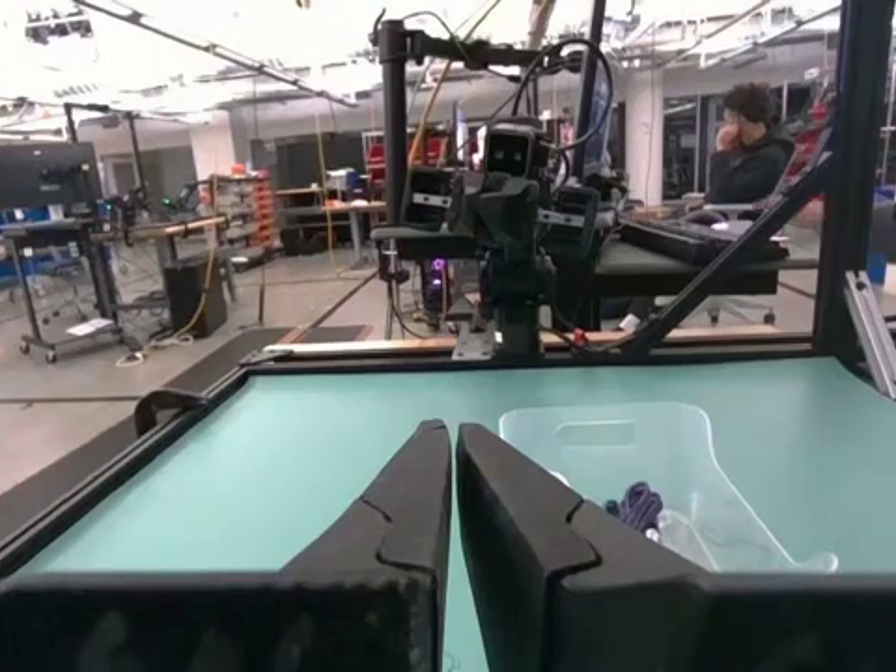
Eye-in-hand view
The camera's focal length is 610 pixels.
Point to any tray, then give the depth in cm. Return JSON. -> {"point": [618, 434], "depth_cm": 45.0}
